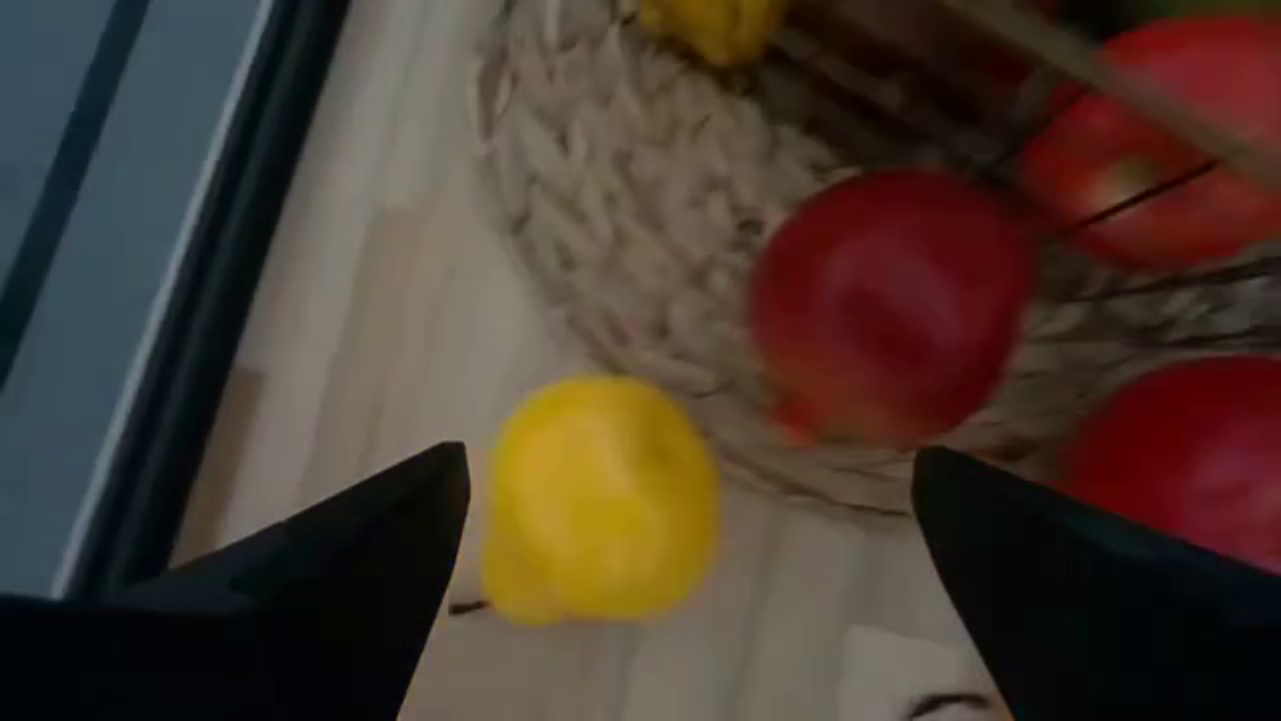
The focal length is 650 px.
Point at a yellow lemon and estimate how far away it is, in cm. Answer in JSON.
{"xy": [599, 499], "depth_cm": 17.5}
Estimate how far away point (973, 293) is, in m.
0.16
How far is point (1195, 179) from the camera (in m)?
0.18
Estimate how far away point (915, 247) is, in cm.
16.2
